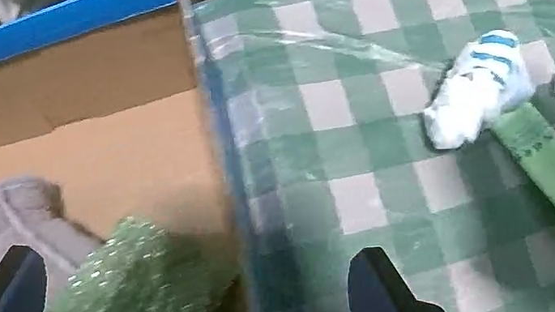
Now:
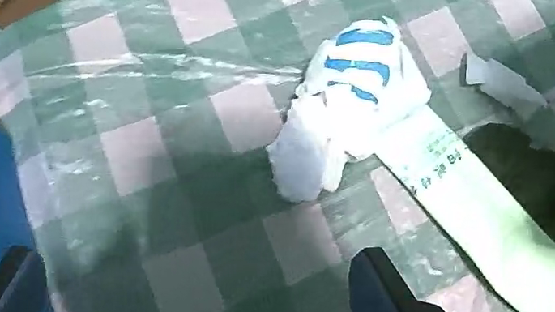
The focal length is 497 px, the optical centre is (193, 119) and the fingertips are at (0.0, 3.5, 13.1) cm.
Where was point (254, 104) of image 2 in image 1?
[411, 82]
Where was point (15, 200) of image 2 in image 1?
[230, 121]
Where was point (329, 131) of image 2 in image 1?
[472, 101]
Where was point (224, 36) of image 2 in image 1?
[391, 33]
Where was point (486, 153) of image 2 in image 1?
out of view
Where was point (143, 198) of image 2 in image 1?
[330, 135]
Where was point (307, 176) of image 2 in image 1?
[456, 130]
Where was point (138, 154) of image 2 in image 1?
[328, 104]
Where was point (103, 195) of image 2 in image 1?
[300, 128]
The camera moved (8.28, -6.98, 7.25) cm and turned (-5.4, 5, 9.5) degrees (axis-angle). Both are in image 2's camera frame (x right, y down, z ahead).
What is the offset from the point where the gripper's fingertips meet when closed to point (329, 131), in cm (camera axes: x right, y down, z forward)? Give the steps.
Same point in image 1: (472, 101)
Lens distortion: too large to triangulate
Depth by eye ≈ 21.0 cm
Right of the camera ≈ 5.9 cm
Down from the camera ≈ 0.5 cm
Offset = (right, down, depth) - fingertips = (5.9, 0.5, 21.0) - (0.0, 3.5, 13.1) = (5.9, -3.0, 7.9) cm
Would the fingertips close on that exact spot? no
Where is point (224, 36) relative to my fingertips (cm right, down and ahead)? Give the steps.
Same point in image 1: (391, 33)
Lens distortion: too large to triangulate
Depth by eye ≈ 26.8 cm
Right of the camera = (x - centre x) * depth / focal length = (224 - 193) * 26.8 / 497 = 1.7 cm
Down from the camera = (y - centre y) * depth / focal length = (36 - 119) * 26.8 / 497 = -4.5 cm
Offset = (right, down, depth) - fingertips = (1.7, -4.5, 26.8) - (0.0, 3.5, 13.1) = (1.7, -8.0, 13.7) cm
Would the fingertips close on that exact spot? no
